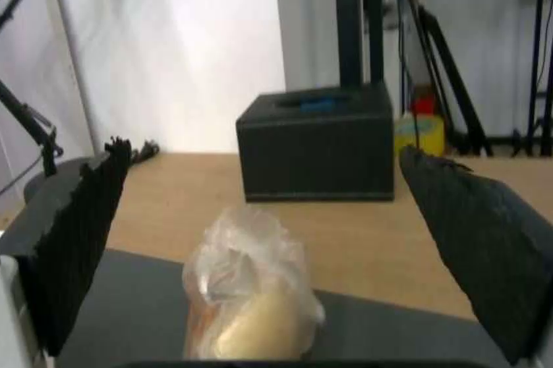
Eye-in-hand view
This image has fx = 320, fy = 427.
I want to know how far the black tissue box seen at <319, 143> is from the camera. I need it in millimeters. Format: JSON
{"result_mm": 407}
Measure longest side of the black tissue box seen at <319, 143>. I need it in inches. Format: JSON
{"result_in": 7.6}
